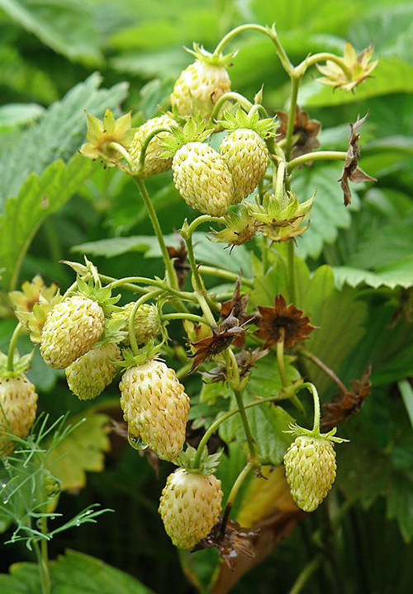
1. how far away is the yellow-green fruit near (155, 407) from the camera in this shot
(Unit: cm) Tell me briefly.
Somewhere near 21 cm.
2. Distance from the green sepal near (315, 433) to the dried brown flower near (353, 162)? (Unit: cm) Tell me briefly.
~5 cm
3. How long is the yellow-green fruit near (155, 407)? (Unit: cm) Answer in a sentence.
I'd guess 2 cm.
